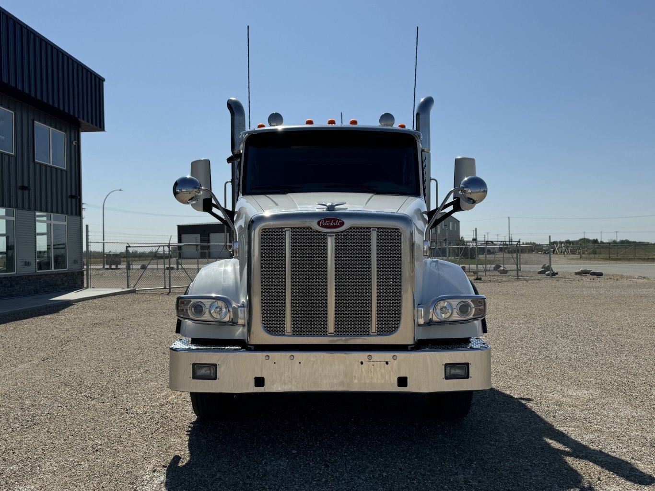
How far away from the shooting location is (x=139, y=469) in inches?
139

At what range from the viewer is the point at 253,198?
487 cm

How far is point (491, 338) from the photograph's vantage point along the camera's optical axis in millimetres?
8516

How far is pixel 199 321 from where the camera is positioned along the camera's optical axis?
3.86 metres

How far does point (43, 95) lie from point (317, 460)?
16.2 meters

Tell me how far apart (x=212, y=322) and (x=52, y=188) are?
52.5 feet

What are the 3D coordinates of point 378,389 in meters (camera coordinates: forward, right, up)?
(3.57, 0.34, -0.97)

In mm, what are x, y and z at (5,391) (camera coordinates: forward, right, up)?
(5535, -3374, -1528)

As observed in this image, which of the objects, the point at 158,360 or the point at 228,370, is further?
the point at 158,360

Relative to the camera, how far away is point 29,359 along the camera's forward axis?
282 inches

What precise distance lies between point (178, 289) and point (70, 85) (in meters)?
7.75

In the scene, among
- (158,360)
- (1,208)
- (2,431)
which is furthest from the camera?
(1,208)

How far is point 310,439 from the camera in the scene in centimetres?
405

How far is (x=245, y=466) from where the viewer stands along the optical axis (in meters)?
3.54

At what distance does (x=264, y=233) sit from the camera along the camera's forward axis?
12.4 ft

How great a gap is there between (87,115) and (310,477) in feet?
59.7

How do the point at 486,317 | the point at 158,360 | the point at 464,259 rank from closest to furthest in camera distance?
the point at 158,360 < the point at 486,317 < the point at 464,259

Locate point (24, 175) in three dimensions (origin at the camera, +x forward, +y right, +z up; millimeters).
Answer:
(15930, -9133, 2111)

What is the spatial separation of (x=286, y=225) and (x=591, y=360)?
202 inches

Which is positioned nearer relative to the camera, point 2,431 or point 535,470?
point 535,470

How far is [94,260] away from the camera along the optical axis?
2202 inches

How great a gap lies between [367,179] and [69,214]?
16.3 m

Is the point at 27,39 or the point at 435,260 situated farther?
the point at 27,39
